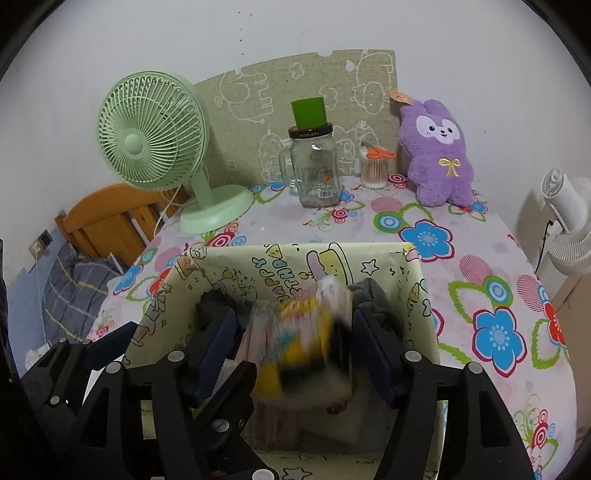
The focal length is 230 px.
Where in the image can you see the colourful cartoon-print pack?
(307, 343)

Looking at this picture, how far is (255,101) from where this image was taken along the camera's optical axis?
401mm

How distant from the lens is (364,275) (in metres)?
0.168

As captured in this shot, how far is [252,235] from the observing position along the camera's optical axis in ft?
1.223

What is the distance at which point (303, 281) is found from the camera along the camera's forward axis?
0.185 m

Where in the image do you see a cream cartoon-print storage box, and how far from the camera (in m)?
[369,259], 0.159 m

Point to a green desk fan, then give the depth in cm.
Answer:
[155,148], 26.3 cm

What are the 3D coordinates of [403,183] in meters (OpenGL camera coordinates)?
(0.226, 0.143, -0.414)

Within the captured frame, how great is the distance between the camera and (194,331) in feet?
0.611

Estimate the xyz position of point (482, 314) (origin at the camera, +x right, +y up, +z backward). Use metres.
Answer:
(0.209, -0.068, -0.180)

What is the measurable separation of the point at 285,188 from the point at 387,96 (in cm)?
30.3

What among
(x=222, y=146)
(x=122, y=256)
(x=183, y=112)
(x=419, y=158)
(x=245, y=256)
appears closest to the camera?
(x=245, y=256)

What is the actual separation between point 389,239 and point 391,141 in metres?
0.260

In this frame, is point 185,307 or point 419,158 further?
point 419,158

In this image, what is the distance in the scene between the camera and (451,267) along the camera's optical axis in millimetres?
238

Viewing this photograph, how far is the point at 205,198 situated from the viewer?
435 millimetres

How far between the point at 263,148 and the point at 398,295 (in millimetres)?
442

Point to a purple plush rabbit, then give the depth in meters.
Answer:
[440, 155], 0.301 meters

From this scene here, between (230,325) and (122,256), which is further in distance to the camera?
(122,256)

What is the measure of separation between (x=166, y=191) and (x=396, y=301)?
0.592 m

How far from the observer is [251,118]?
42.8 centimetres
